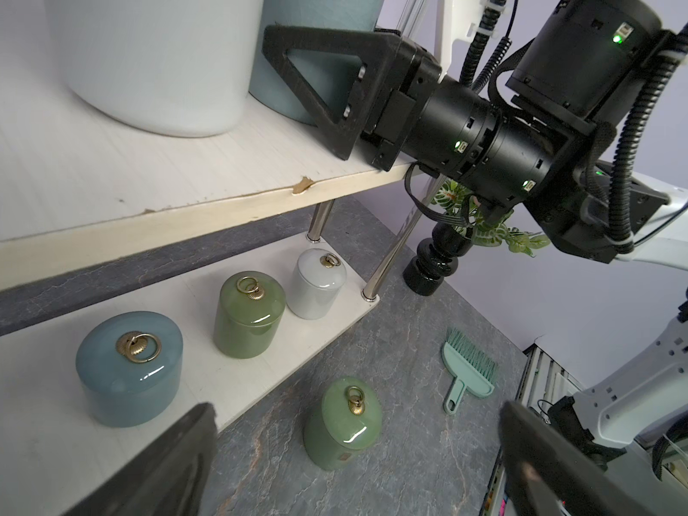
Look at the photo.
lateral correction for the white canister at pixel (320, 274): left
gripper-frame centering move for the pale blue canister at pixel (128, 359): left: 7.2 in, down: 3.6 in
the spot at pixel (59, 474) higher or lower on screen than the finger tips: lower
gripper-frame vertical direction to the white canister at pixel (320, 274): down
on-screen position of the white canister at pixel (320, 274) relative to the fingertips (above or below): above
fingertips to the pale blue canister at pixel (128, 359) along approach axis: 4.5 in
